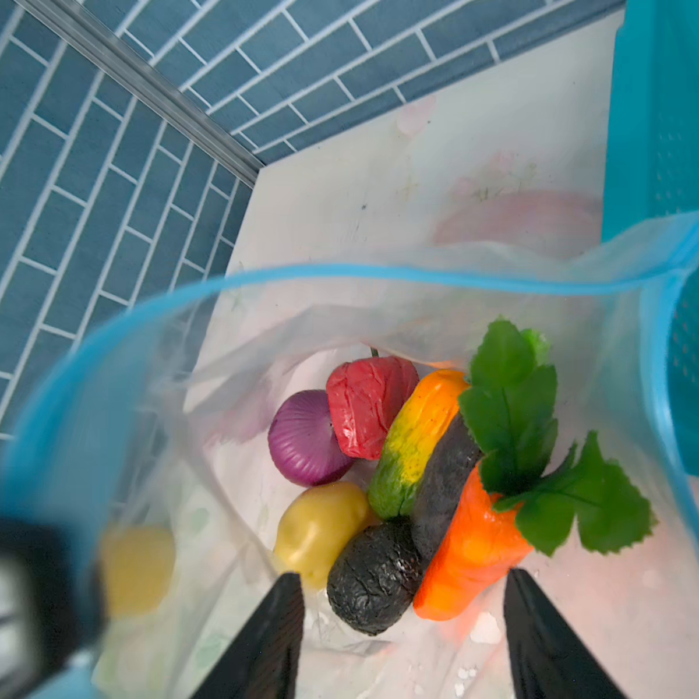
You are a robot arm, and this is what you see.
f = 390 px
Suppose a depth sensor's output is colored so far things are bright and near things are dark. Which of the yellow potato near 318,526 or the orange carrot near 469,543 shows up brighter?
[A] the orange carrot
[B] the yellow potato
[B]
With the photo rotated by one half turn, is the purple onion near 307,440 to the left or right of the orange carrot near 469,543?
[A] left
[B] right
[B]
If someone behind the camera can't find the purple onion near 307,440, should I say check to the left or right of the orange carrot near 469,543?
[A] left
[B] right
[A]
